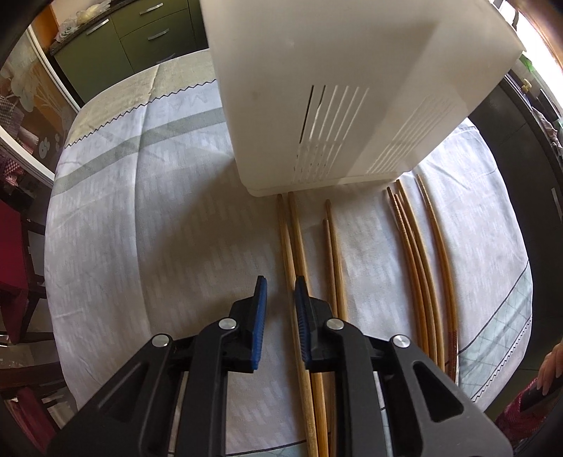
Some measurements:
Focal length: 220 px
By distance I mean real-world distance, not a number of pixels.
Q1. distance the spot at pixel (x=220, y=161) and the spot at pixel (x=208, y=305)
A1. about 106 mm

Q2. Less than 300 mm from the camera: is that where the spot at pixel (x=251, y=213) is? Write 1 for yes and 0 for no.
A2. 1

Q3. Estimate how far the spot at pixel (x=231, y=123) lies from the spot at pixel (x=203, y=239) in the physical scene.
A3. about 87 mm

Q4. How far off is the spot at pixel (x=220, y=161) from whoever took this picture?
A4. about 158 mm

